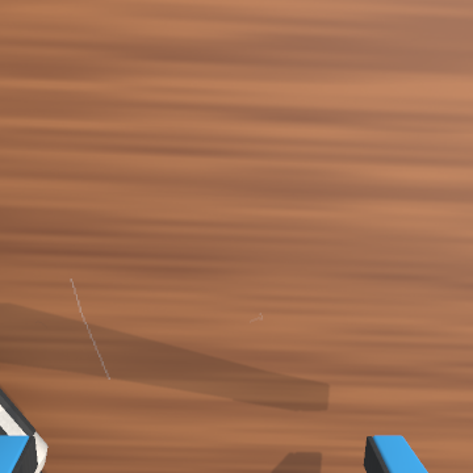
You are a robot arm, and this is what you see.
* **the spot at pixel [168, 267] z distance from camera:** 13.9 cm
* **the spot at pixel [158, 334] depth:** 14.5 cm
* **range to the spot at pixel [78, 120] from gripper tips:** 9.4 cm
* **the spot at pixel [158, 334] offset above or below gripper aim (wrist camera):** 2.5 cm up
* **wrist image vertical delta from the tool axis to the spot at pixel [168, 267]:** 4.6 cm up
